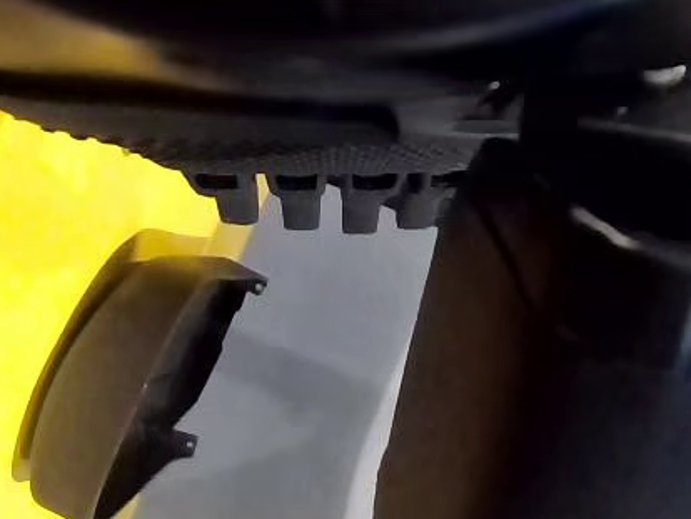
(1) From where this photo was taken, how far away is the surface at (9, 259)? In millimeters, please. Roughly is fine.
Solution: About 160 mm.
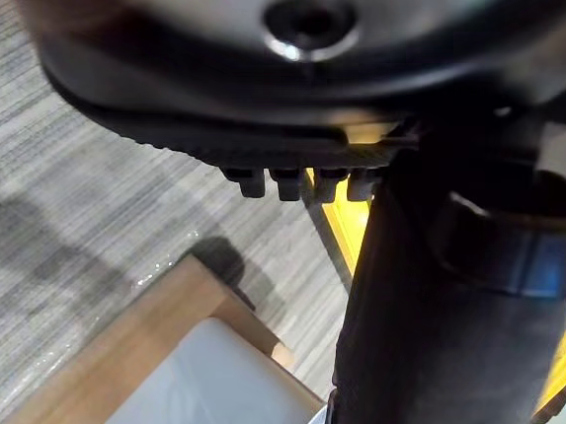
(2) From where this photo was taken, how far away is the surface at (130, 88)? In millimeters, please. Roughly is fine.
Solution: About 51 mm.
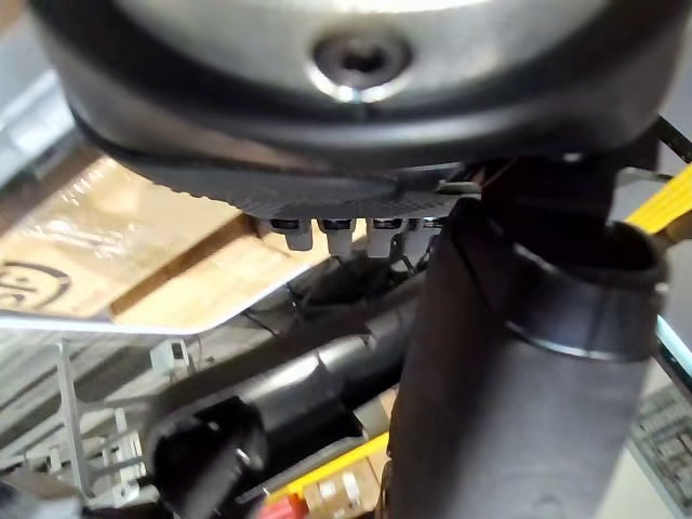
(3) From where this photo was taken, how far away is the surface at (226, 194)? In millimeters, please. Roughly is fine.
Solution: About 64 mm.
